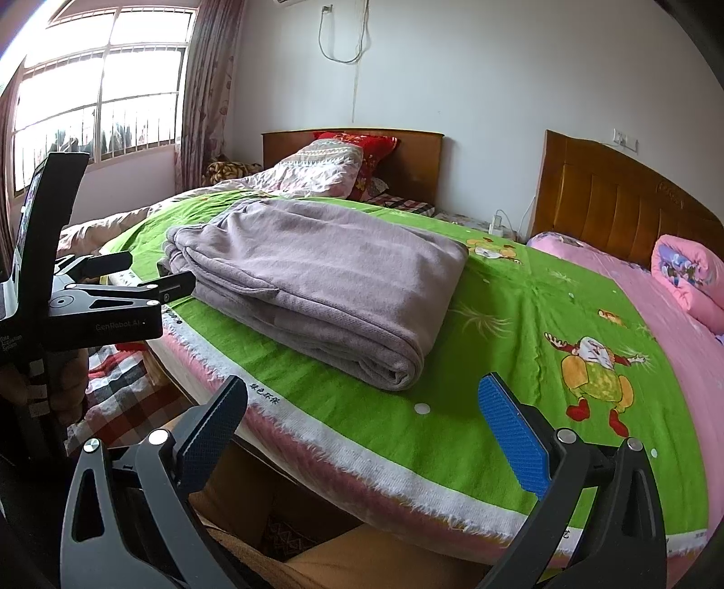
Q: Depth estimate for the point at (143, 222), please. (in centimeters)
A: That's 50.3 cm.
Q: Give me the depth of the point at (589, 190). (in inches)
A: About 40.2 in from the camera.
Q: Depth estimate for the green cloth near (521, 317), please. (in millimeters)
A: It's 261 mm away.
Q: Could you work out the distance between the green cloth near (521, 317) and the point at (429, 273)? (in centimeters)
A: They're about 11.9 cm apart.
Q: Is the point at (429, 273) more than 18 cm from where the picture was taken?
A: Yep.
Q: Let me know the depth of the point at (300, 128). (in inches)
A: The point at (300, 128) sits about 71.4 in away.
